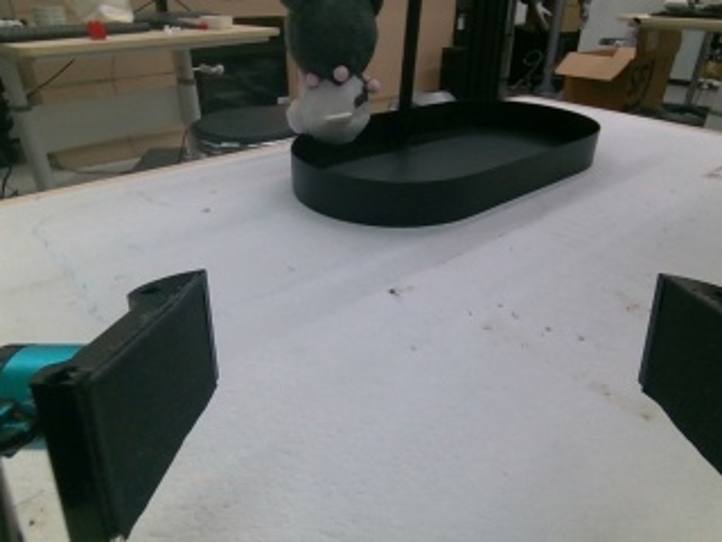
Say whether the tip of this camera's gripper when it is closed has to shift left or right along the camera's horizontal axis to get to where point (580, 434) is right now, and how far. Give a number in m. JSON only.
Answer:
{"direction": "right", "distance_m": 0.061}

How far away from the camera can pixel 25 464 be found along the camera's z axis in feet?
0.498

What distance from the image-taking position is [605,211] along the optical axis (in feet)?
1.088

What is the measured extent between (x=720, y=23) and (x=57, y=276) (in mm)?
2078

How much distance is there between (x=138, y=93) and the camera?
5.752 feet

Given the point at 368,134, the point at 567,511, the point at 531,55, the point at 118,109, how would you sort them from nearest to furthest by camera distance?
1. the point at 567,511
2. the point at 368,134
3. the point at 118,109
4. the point at 531,55

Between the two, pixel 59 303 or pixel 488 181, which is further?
pixel 488 181

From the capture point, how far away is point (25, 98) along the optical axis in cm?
148.1

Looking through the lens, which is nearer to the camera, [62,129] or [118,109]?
[62,129]

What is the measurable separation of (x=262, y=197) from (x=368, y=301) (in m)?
0.151

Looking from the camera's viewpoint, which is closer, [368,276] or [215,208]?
[368,276]

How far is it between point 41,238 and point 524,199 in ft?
1.023

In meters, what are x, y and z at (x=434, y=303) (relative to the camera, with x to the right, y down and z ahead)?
(0.035, 0.016, 0.233)

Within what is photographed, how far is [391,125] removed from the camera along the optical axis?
1.446 feet

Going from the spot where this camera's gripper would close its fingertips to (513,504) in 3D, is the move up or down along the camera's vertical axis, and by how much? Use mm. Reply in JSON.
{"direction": "down", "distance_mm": 63}

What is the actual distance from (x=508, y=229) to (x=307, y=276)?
0.135 metres

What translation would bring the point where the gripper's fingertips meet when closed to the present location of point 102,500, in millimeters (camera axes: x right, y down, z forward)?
(-45, 21, -53)

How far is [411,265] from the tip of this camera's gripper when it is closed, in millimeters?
155

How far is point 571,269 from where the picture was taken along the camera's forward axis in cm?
26.2

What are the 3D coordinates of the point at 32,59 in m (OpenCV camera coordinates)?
(-0.735, -0.473, 1.109)

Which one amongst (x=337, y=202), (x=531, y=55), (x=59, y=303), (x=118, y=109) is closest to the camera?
(x=59, y=303)

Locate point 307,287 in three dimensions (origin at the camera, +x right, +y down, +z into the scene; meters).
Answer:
(-0.026, 0.008, 0.246)

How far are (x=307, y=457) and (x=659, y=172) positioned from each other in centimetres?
39.6

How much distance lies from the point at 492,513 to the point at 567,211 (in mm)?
245

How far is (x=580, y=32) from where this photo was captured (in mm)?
3516

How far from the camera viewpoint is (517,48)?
3522 millimetres

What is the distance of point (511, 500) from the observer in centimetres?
14.4
